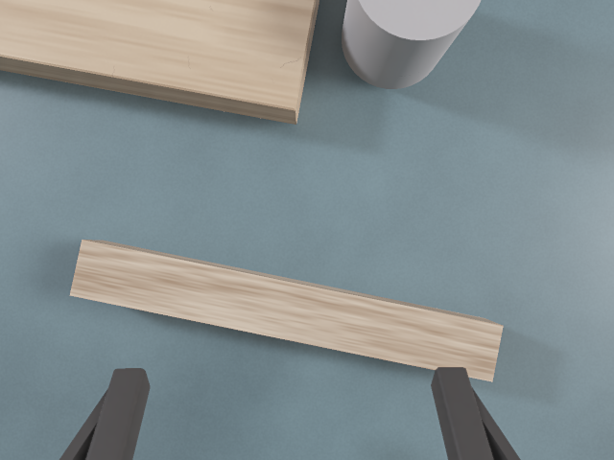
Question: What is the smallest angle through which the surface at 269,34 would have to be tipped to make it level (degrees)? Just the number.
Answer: 0

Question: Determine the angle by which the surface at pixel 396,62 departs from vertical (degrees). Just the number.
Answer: 0

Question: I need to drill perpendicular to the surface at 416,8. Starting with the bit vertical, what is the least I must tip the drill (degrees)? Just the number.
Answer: 0

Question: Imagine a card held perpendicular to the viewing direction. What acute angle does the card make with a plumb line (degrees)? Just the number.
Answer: 88

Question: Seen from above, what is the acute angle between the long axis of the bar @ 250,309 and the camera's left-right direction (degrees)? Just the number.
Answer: 12

